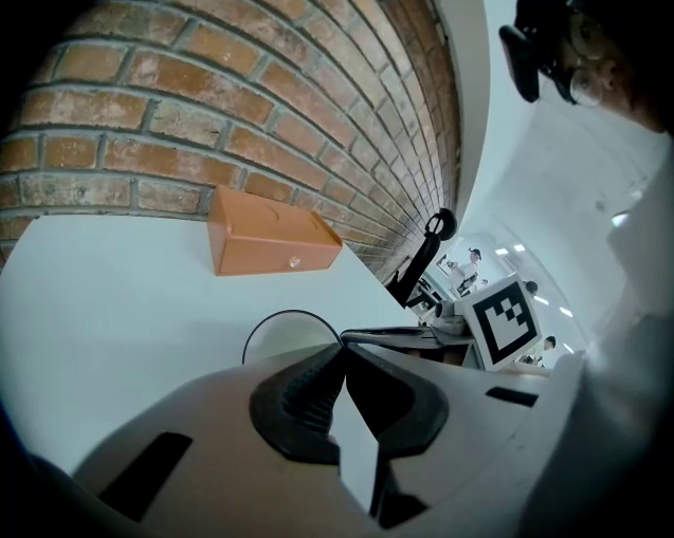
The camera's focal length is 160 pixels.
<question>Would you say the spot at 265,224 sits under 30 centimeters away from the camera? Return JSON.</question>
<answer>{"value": true}</answer>
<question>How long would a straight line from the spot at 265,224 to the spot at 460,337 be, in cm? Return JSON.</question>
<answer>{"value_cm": 28.0}</answer>
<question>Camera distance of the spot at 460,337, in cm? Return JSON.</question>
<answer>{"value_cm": 10.6}</answer>
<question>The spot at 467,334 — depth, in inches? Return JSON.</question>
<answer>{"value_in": 4.2}</answer>
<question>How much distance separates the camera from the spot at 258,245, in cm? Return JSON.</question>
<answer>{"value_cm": 20.3}</answer>
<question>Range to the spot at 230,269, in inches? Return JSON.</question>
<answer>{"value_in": 7.8}</answer>
